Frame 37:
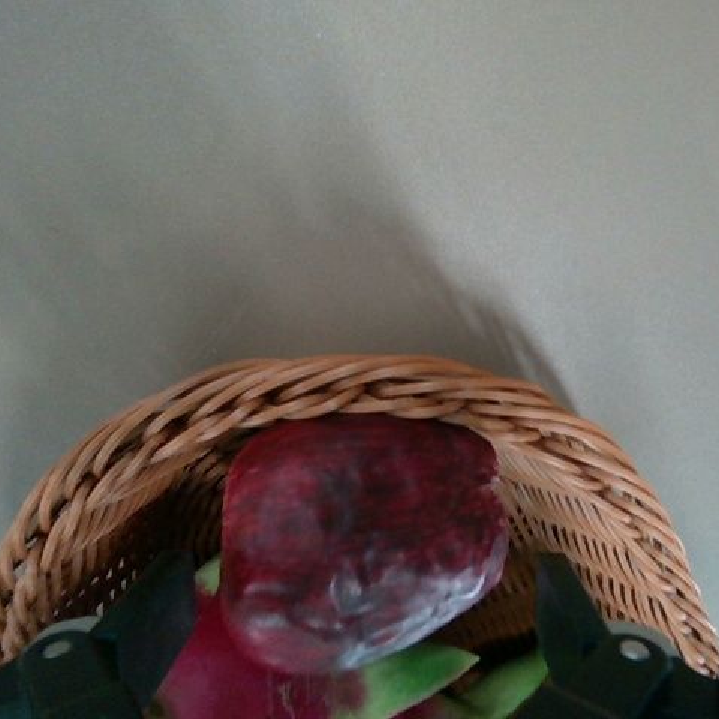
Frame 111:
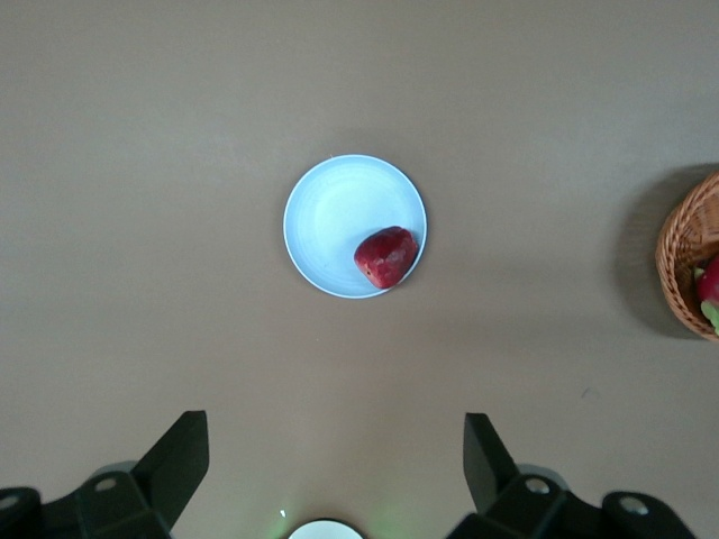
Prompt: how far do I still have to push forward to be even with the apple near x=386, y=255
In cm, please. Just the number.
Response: 40.3

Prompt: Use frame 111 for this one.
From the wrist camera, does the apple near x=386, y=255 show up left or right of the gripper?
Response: right

